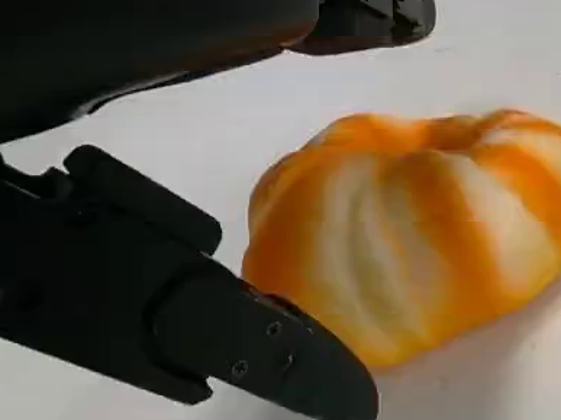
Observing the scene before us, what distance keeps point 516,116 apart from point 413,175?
0.156 feet

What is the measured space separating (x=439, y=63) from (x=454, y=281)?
0.156m

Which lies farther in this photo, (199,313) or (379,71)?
(379,71)

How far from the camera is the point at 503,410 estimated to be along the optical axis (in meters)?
0.141

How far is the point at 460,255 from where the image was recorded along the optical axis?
0.470ft

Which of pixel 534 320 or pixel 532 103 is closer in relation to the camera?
pixel 534 320

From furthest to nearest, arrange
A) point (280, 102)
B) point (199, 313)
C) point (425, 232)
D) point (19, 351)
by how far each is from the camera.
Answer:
1. point (280, 102)
2. point (19, 351)
3. point (425, 232)
4. point (199, 313)

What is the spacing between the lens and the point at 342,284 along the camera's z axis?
147 millimetres

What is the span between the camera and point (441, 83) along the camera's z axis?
255 millimetres

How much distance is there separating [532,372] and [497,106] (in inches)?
4.63

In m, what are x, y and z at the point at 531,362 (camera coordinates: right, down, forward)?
(0.065, 0.040, 0.145)

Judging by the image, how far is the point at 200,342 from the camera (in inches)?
3.70

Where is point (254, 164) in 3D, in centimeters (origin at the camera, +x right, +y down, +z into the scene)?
(-1.3, -2.3, 28.9)

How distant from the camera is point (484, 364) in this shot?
151mm

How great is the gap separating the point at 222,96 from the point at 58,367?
0.640 feet

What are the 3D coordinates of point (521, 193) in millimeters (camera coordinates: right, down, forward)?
(64, -4, 147)

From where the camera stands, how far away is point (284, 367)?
0.337ft

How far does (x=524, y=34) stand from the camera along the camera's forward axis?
0.249m

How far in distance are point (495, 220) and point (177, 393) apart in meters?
0.091

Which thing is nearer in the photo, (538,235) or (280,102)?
(538,235)

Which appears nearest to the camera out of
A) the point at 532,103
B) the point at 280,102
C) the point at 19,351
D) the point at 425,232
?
the point at 425,232

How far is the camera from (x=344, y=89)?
11.75 inches

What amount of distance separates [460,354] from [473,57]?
0.156 metres
